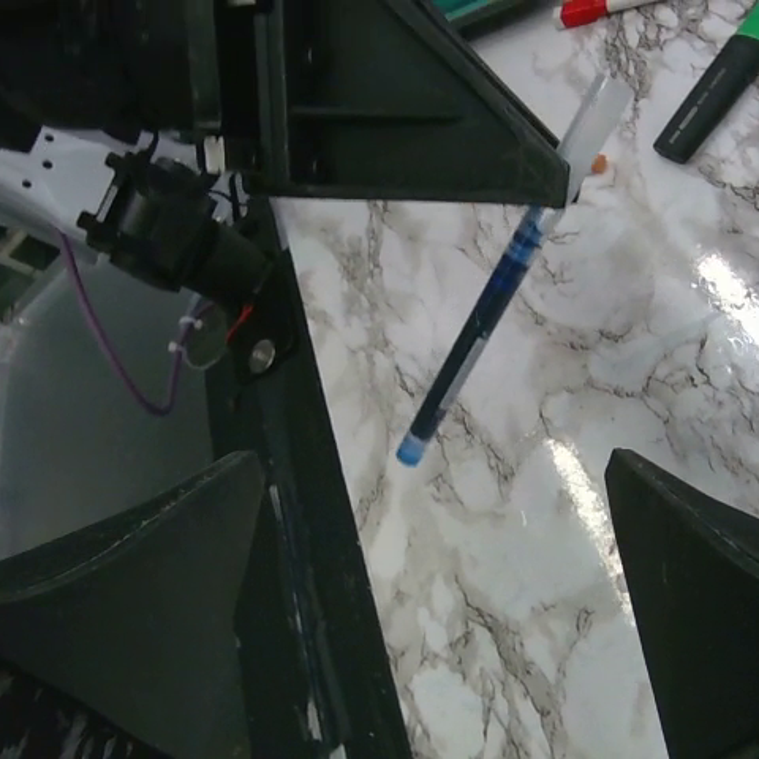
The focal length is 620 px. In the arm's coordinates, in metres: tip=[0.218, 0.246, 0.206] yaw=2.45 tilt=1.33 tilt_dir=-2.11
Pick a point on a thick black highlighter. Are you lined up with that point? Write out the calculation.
Thick black highlighter: pixel (728, 71)
Spot straight below the gripper: (655, 557)
Offset right in the image ≈ 0.082 m
Offset up in the image ≈ 0.252 m
Image right, in the arm's axes = (cos(yaw), sin(yaw)) = (cos(2.45), sin(2.45)) = (-0.770, 0.638)
Image up, in the arm's axes = (-sin(yaw), cos(yaw)) = (-0.638, -0.770)
Move = offset right × image right + offset up × image up = 0.082 × (-0.770, 0.638) + 0.252 × (-0.638, -0.770) = (-0.224, -0.142) m
Goal = tip + move = (0.218, 0.246) + (-0.224, -0.142) = (-0.006, 0.104) m
Distance to move = √((-0.224)² + (-0.142)²) = 0.265 m
Lined up (within 0.02 m)? 0.265 ≥ 0.02, so no
